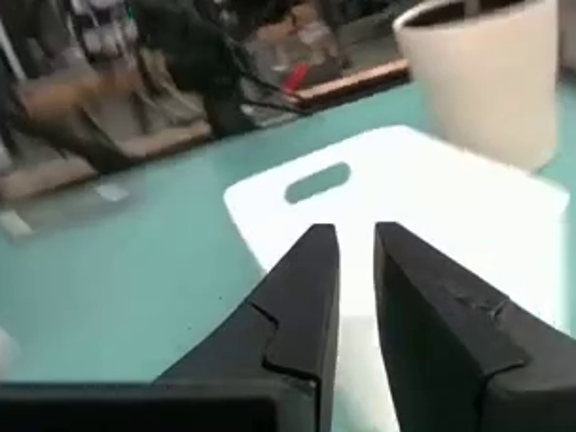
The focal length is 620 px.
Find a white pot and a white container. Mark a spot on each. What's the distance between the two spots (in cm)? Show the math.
White pot: pixel (484, 59), depth ≈ 45.0 cm
White container: pixel (484, 211), depth ≈ 35.8 cm
Offset in the image plane ≈ 10.5 cm
Depth offset = 45.0 − 35.8 = 9.2 cm
Distance = √(offset in the image plane² + depth offset²) = √(10.5² + 9.2²) = 14.0 cm
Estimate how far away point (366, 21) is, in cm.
413.0
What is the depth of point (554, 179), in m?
0.472
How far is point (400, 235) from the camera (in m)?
0.099
